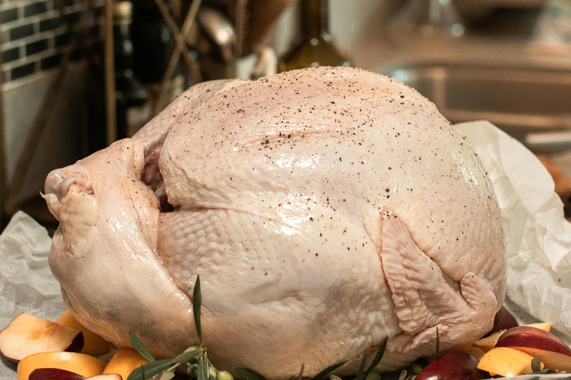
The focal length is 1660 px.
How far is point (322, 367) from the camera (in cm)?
114.3
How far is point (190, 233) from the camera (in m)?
1.137
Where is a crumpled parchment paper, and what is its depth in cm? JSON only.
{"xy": [32, 288], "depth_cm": 127.7}
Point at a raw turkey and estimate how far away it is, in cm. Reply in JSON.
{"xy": [286, 224], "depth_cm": 112.4}
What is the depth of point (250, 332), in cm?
111.9
